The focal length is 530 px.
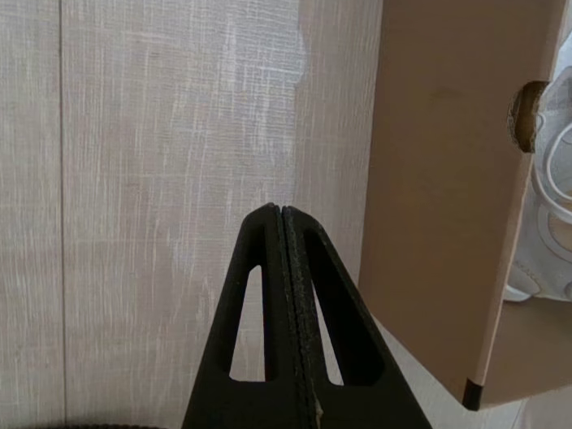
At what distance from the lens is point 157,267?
1.029 feet

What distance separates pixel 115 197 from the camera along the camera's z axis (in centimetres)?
29.0

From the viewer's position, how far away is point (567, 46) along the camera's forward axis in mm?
292

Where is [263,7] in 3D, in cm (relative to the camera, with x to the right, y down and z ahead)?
(-1.3, -11.1, 28.9)

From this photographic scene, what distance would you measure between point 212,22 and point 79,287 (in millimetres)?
167

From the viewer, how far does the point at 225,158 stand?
1.012 feet

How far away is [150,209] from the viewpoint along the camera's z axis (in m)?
0.301

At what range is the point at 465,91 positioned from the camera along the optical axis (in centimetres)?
26.3

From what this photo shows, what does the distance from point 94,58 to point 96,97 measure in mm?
19

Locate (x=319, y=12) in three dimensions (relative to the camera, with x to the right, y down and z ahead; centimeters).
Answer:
(1.7, -11.2, 30.2)

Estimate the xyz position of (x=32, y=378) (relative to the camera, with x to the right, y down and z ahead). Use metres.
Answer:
(-0.157, 0.101, 0.306)

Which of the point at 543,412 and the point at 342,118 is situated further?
the point at 543,412

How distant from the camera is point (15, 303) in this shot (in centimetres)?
28.7

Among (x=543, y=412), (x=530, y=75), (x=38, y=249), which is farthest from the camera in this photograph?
(x=543, y=412)

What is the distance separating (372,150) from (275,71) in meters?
0.083

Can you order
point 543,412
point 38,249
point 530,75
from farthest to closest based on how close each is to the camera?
point 543,412 → point 38,249 → point 530,75

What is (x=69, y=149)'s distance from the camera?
272mm

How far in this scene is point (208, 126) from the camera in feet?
0.977

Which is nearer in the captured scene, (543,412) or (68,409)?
(68,409)

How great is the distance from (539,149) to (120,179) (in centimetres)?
22.8

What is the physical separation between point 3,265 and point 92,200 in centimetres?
6.1

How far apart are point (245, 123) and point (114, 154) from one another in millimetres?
76

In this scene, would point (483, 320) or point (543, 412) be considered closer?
point (483, 320)
